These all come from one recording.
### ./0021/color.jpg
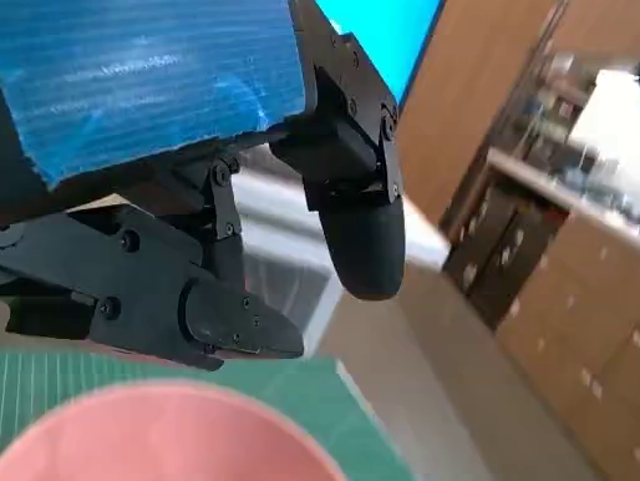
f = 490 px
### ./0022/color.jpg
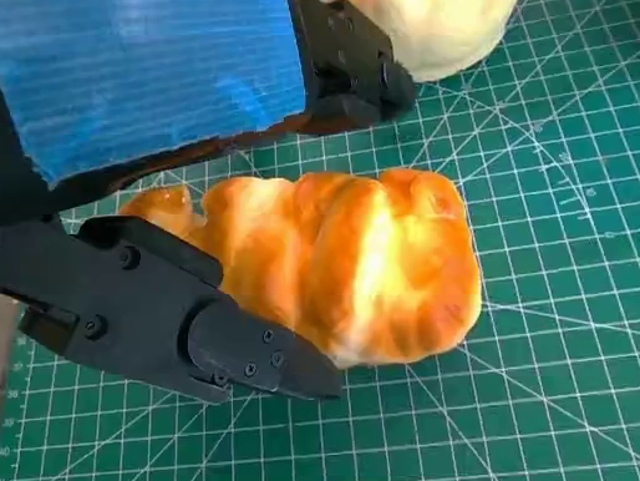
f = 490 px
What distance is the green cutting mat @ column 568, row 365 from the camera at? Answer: Roughly 0.15 metres.
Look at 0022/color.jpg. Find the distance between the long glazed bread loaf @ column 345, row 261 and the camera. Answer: Estimated at 0.12 metres.
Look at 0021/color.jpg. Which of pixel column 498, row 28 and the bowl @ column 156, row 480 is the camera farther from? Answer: Pixel column 498, row 28 is deeper.
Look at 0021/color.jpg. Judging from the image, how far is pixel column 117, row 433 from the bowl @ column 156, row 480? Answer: Around 0.05 metres, point to point.
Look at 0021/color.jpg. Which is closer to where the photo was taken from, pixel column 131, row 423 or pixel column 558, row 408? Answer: Pixel column 131, row 423 is closer.
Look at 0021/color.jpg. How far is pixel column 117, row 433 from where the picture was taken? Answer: I'd say 0.29 metres.
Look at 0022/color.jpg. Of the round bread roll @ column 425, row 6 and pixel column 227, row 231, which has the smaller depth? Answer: Pixel column 227, row 231.
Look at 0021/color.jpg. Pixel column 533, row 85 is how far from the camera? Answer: 2.99 metres or so.
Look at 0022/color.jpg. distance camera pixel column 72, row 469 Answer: Maybe 0.16 metres.
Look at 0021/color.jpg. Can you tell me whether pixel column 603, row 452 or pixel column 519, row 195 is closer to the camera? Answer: Pixel column 603, row 452, I think.
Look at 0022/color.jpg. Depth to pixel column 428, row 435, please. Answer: 0.15 metres or so.
